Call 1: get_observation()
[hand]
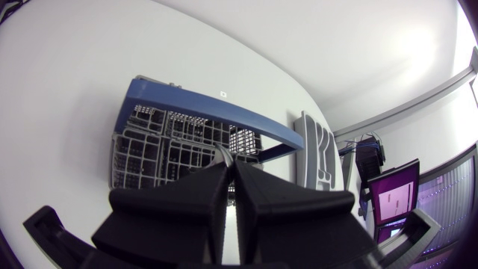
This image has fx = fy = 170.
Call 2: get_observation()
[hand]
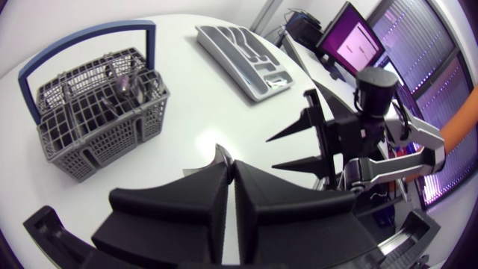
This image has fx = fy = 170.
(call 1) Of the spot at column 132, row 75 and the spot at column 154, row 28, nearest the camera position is the spot at column 132, row 75.
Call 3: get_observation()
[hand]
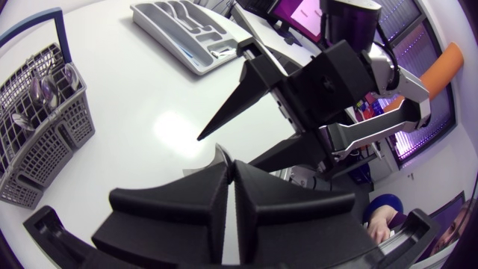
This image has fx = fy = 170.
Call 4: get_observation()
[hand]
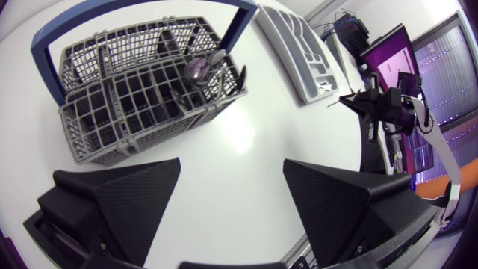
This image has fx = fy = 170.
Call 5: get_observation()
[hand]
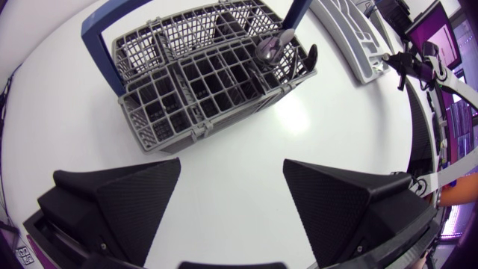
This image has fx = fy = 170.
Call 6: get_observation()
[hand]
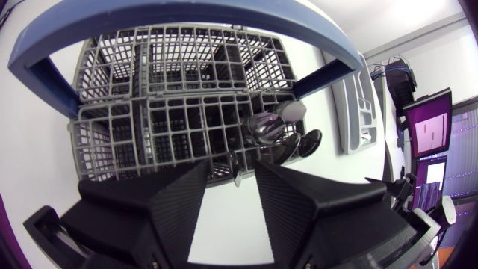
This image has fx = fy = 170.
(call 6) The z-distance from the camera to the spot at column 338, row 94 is 39 cm.
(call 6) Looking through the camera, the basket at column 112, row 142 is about 10 cm away.
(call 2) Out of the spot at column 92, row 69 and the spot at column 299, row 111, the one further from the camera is the spot at column 299, row 111.
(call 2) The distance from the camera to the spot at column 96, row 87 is 19 cm.
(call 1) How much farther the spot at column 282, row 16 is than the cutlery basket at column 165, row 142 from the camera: 29 cm.
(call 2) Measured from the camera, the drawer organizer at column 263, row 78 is 54 cm away.
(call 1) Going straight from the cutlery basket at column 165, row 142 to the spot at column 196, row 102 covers 10 cm.
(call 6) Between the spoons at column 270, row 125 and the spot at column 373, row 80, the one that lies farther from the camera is the spot at column 373, row 80.
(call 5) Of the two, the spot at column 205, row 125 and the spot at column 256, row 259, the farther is the spot at column 256, row 259.
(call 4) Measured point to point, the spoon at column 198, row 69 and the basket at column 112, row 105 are 10 cm apart.
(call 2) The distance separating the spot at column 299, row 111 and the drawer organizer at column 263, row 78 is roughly 19 cm.
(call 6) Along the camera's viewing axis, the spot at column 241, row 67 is 16 cm out.
